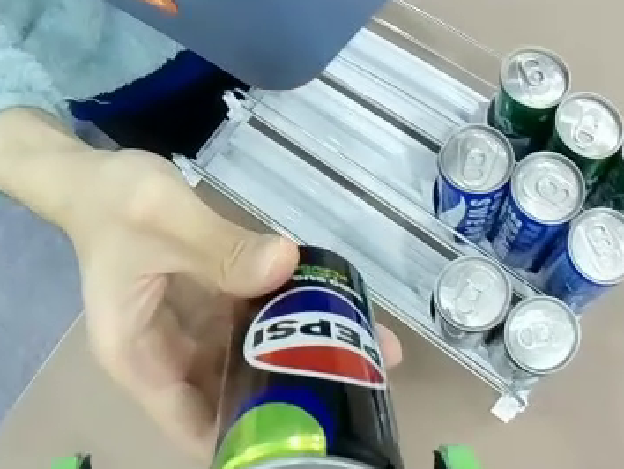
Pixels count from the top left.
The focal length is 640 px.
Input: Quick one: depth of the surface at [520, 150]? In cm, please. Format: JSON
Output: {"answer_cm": 49.1}
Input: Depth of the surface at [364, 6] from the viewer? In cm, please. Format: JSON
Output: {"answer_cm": 30.0}
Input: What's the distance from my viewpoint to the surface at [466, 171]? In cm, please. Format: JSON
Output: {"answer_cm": 42.7}
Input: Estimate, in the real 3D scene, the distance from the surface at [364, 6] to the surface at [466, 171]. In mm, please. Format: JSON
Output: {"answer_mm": 165}
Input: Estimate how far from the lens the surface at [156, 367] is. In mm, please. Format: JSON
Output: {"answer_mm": 222}
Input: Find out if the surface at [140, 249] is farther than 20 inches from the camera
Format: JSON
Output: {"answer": false}
